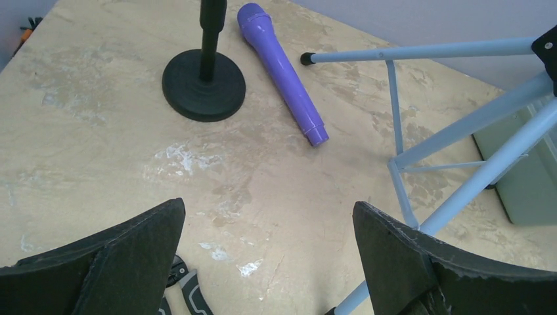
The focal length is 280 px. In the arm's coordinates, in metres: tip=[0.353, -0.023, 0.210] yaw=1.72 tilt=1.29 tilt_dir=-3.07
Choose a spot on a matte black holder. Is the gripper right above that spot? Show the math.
Matte black holder: pixel (203, 82)
Going straight down, the gripper lands at: (225, 252)
Offset right in the picture: about -0.050 m
Offset up in the picture: about 0.206 m
Picture right, in the arm's axes = (cos(yaw), sin(yaw)) = (cos(1.72), sin(1.72)) = (-0.149, 0.989)
Picture up, in the arm's axes = (-sin(yaw), cos(yaw)) = (-0.989, -0.149)
Move = offset right * picture right + offset up * picture up = -0.050 * (-0.149, 0.989) + 0.206 * (-0.989, -0.149) = (-0.196, -0.080) m
Target = tip + move = (0.353, -0.023) + (-0.196, -0.080) = (0.157, -0.103) m
Length of the move = sqrt((-0.196)^2 + (-0.080)^2) = 0.212 m
Lined up (within 0.02 m)? 0.212 >= 0.02, so no
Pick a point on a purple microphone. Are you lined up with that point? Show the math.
Purple microphone: pixel (254, 20)
Going straight down, the gripper lands at: (225, 252)
Offset right in the picture: about 0.007 m
Offset up in the picture: about 0.313 m
Picture right, in the arm's axes = (cos(yaw), sin(yaw)) = (cos(1.72), sin(1.72)) = (-0.149, 0.989)
Picture up, in the arm's axes = (-sin(yaw), cos(yaw)) = (-0.989, -0.149)
Move = offset right * picture right + offset up * picture up = 0.007 * (-0.149, 0.989) + 0.313 * (-0.989, -0.149) = (-0.311, -0.040) m
Target = tip + move = (0.353, -0.023) + (-0.311, -0.040) = (0.042, -0.063) m
Length of the move = sqrt((-0.311)^2 + (-0.040)^2) = 0.314 m
Lined up (within 0.02 m)? 0.314 >= 0.02, so no
